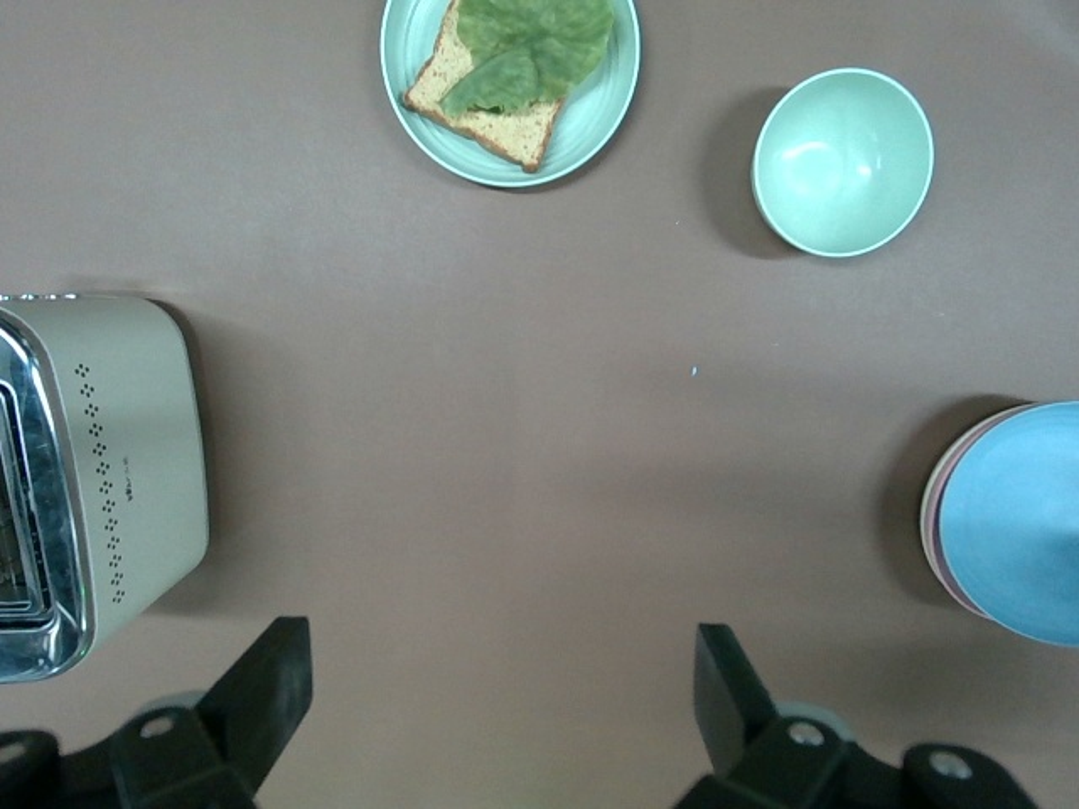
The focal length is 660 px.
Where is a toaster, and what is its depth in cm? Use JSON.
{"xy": [101, 471], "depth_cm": 43.3}
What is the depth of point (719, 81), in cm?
52.3
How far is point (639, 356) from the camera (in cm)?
56.3
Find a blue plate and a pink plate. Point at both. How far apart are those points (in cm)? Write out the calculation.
Blue plate: at (1019, 523), depth ≈ 57.1 cm
Pink plate: at (934, 506), depth ≈ 54.4 cm
Difference in the image plane ≈ 9.3 cm
Depth difference = 57.1 - 54.4 = 2.7 cm
Straight-line distance = √(difference in the image plane² + depth difference²) = √(9.3² + 2.7²) = 9.7 cm
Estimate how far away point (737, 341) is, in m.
0.561
